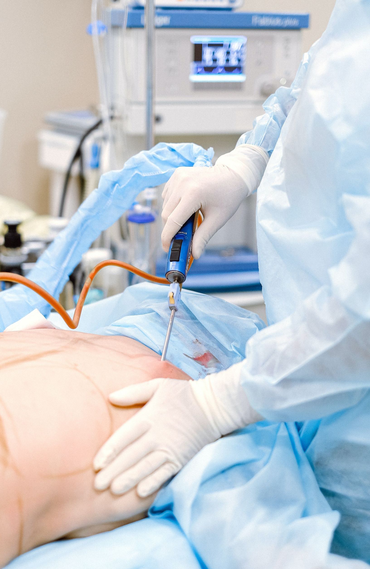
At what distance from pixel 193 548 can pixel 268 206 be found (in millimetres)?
427

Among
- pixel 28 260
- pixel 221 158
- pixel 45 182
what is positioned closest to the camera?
pixel 221 158

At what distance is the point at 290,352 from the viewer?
0.53 metres

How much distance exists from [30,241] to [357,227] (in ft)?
4.17

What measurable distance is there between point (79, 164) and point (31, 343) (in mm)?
1482

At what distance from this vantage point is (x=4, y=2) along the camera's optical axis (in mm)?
2268

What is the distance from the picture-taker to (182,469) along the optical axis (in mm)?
599

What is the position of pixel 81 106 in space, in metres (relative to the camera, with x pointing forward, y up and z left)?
(2.60, 0.90, 0.53)

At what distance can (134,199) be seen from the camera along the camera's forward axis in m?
1.02

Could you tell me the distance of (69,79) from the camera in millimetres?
2514

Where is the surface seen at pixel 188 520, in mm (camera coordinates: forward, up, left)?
(549, -253, -4)

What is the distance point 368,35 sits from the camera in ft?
1.85

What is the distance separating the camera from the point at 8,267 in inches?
54.9

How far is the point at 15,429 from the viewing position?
0.57m

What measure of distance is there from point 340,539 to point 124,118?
1.24 metres

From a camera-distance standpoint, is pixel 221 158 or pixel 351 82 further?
pixel 221 158

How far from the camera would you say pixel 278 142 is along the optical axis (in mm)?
757

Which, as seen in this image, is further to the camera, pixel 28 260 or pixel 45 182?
pixel 45 182

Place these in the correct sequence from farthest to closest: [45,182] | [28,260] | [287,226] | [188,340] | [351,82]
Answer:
[45,182] > [28,260] > [188,340] > [287,226] > [351,82]

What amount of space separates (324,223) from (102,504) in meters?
0.41

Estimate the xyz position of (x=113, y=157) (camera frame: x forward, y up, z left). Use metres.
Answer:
(1.53, 0.38, 0.22)

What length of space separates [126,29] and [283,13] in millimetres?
493

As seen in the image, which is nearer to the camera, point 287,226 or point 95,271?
point 287,226
